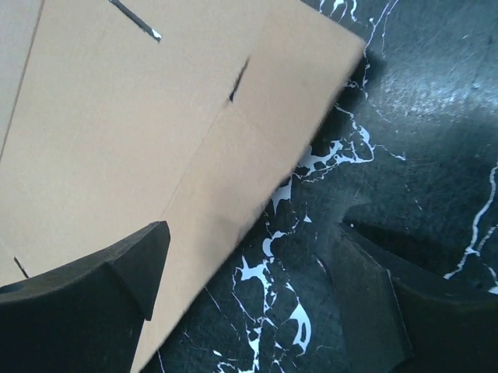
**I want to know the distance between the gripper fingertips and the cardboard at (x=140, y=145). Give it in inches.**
About 4.3 inches.

